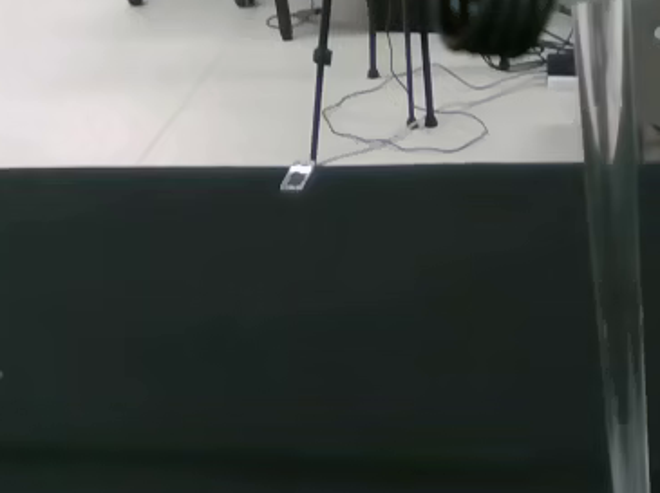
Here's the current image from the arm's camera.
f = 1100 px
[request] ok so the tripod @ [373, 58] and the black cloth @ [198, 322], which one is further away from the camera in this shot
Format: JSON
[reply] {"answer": "tripod"}
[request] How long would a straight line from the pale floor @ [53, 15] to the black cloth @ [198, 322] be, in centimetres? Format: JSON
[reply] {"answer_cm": 290.0}
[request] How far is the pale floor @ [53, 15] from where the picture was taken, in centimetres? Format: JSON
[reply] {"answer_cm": 342.1}
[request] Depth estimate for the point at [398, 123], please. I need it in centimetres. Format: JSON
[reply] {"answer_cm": 260.3}
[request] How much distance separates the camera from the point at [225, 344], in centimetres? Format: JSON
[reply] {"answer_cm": 69.3}
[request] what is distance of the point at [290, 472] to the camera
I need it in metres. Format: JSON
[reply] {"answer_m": 0.586}
